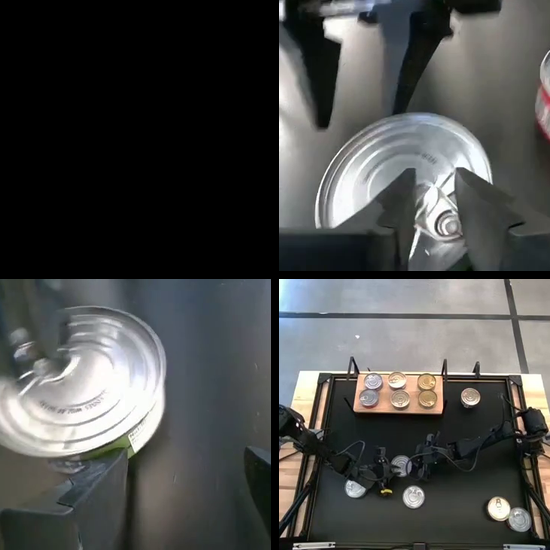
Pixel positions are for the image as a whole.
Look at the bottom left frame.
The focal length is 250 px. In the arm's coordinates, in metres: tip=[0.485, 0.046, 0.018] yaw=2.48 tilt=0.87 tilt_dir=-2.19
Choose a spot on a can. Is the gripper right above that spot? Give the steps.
Can: pixel (72, 392)
Going straight down, the gripper lands at: (185, 470)
Gap right in the image ≈ -0.055 m
Gap up in the image ≈ 0.030 m
Image right, in the arm's axes = (cos(yaw), sin(yaw)) = (cos(2.48), sin(2.48)) = (-0.789, 0.614)
Image up, in the arm's axes = (-sin(yaw), cos(yaw)) = (-0.614, -0.789)
Move = gap right × image right + gap up × image up = -0.055 × (-0.789, 0.614) + 0.030 × (-0.614, -0.789) = (0.025, -0.057) m
New position = tip + move = (0.485, 0.046) + (0.025, -0.057) = (0.510, -0.011) m
Length of the move = √(0.025² + (-0.057)²) = 0.062 m
Lined up (within 0.02 m)? 0.062 ≥ 0.02, so no
